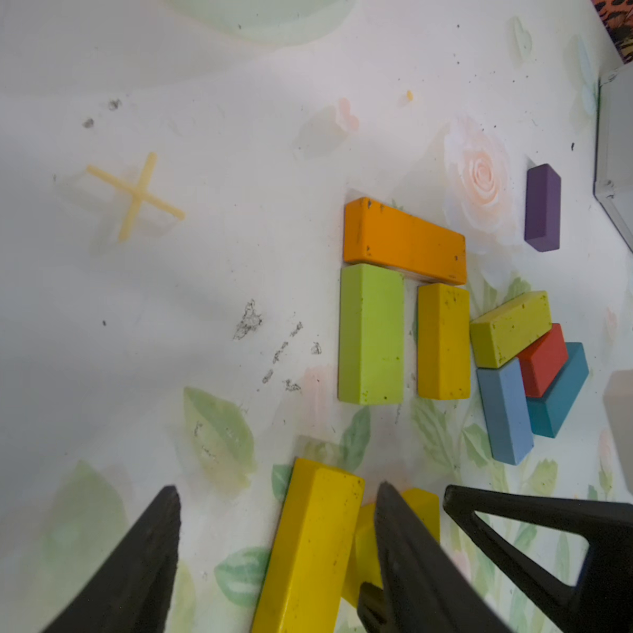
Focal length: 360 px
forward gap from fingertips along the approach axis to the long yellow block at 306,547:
21 mm
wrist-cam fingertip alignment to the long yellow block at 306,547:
10 mm to the right; 52 mm down
